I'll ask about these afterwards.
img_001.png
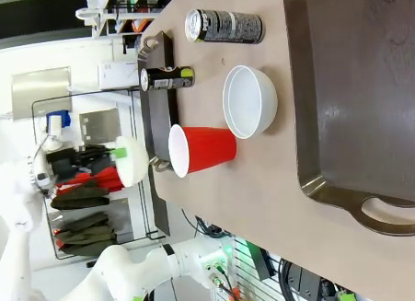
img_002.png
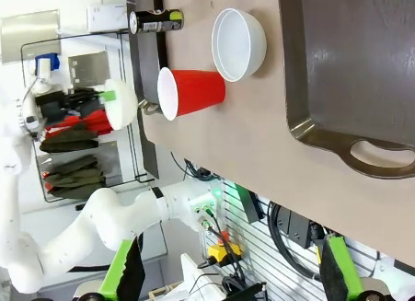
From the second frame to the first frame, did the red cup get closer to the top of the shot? No.
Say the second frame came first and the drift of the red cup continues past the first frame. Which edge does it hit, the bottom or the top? The bottom.
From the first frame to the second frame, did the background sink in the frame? No.
